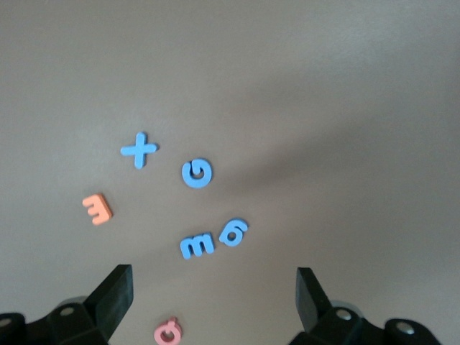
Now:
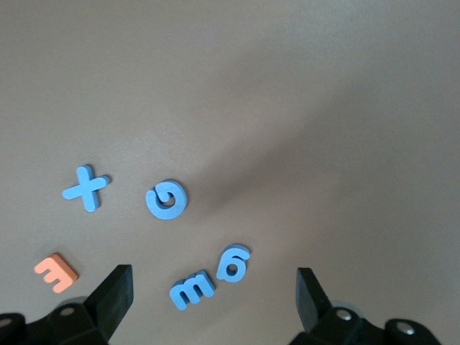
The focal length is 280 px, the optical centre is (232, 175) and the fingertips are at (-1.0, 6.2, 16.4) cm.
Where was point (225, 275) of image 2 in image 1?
[225, 239]
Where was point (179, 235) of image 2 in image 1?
[198, 201]
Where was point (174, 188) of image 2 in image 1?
[205, 165]
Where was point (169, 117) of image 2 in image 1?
[213, 112]
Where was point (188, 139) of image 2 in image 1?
[224, 132]
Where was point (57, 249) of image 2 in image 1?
[102, 190]
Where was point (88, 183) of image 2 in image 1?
[142, 147]
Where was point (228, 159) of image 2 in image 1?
[250, 154]
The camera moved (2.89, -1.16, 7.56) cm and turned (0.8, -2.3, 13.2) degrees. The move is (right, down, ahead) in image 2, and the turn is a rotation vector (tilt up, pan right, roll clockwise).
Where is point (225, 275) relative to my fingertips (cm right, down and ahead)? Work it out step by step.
Match in image 1: (225, 239)
Lens distortion: small
With the camera's turn undone = (225, 239) rotated by (-0.8, 2.3, -13.2) degrees = (251, 242)
Disparity in y = 242 - 275 = -33 px
Pixels from centre = 242 - 175 = 67 px
Depth = (focal length × move down - pixels from centre × move ahead) / disparity = (280 × (-1.16) - 67 × 7.56) / (-33) = (-324.8 - 506.52) / (-33) = -831.32 / (-33) = 25.2 cm
Right of the camera = (x - centre x) × depth / focal length = (225 - 232) × 25.2 / 280 = -0.6 cm
Down from the camera = (y - centre y) × depth / focal length = (275 - 175) × 25.2 / 280 = 9.0 cm
From the fingertips = (right, down, depth) - fingertips = (-0.6, 9.0, 25.2) - (-1.0, 6.2, 16.4) = (0.4, 2.8, 8.8) cm
Between the fingers? no
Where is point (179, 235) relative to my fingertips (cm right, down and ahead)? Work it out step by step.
Match in image 1: (198, 201)
Lens distortion: small
With the camera's turn undone = (198, 201) rotated by (-0.8, 2.3, -13.2) degrees = (216, 211)
Disparity in x = 216 - 179 = 37 px
Pixels from centre = 216 - 232 = -16 px
Depth = (focal length × move right - pixels from centre × move ahead) / disparity = (280 × 2.89 - (-16) × 7.56) / 37 = (809.2 - (-120.96)) / 37 = 930.16 / 37 = 25.1 cm
Right of the camera = (x - centre x) × depth / focal length = (179 - 232) × 25.1 / 280 = -4.8 cm
Down from the camera = (y - centre y) × depth / focal length = (235 - 175) × 25.1 / 280 = 5.4 cm
From the fingertips = (right, down, depth) - fingertips = (-4.8, 5.4, 25.1) - (-1.0, 6.2, 16.4) = (-3.8, -0.8, 8.7) cm
Between the fingers? no
